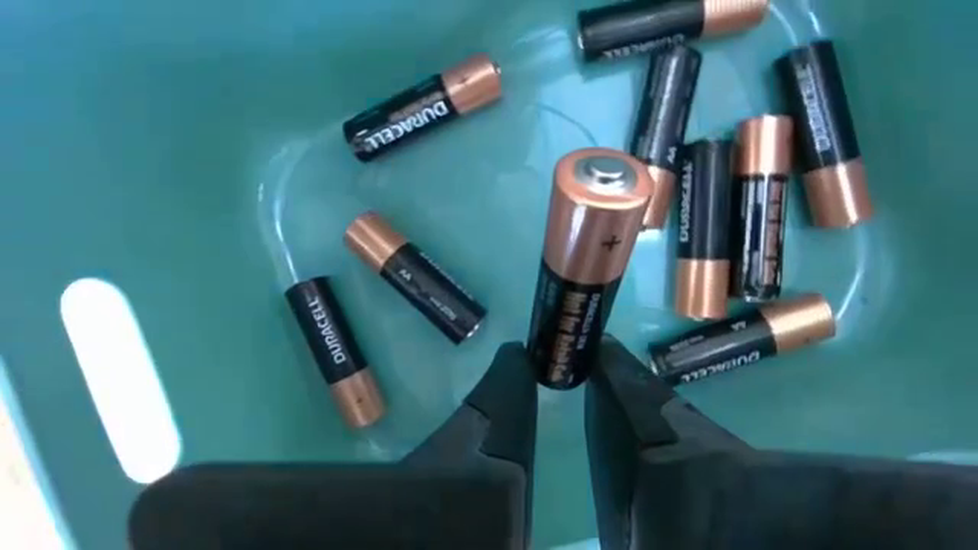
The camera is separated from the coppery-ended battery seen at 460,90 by 14.0 cm.
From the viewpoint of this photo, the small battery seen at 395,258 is 14.7 cm away.
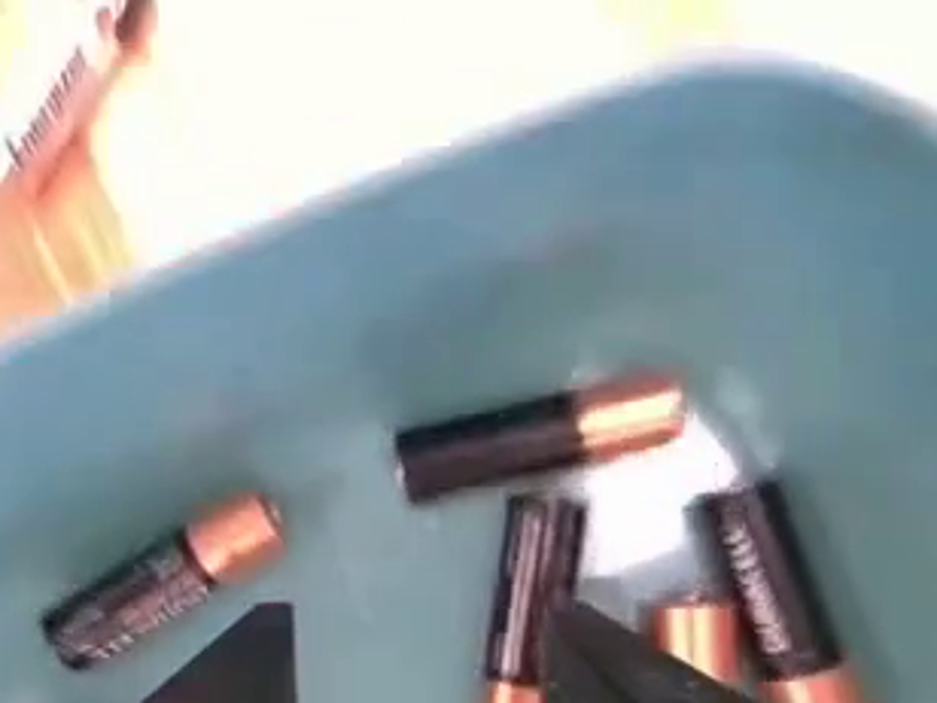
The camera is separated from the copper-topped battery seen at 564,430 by 16.6 cm.
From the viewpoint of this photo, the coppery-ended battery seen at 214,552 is 17.4 cm away.
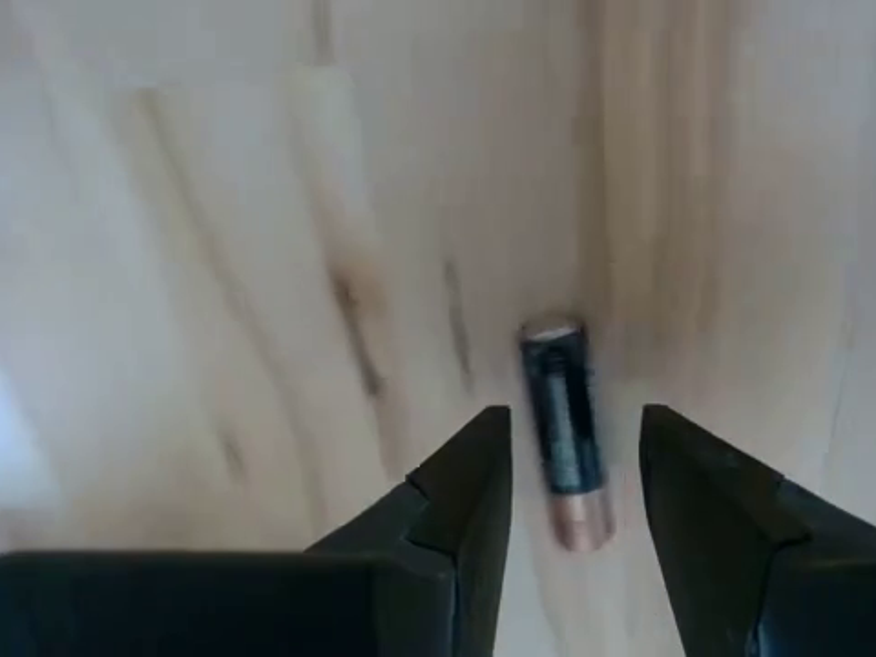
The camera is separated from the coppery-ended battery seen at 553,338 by 10.9 cm.
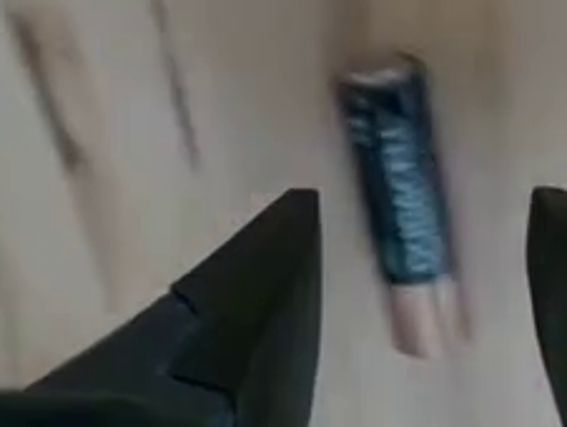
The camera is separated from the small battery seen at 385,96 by 12.1 cm.
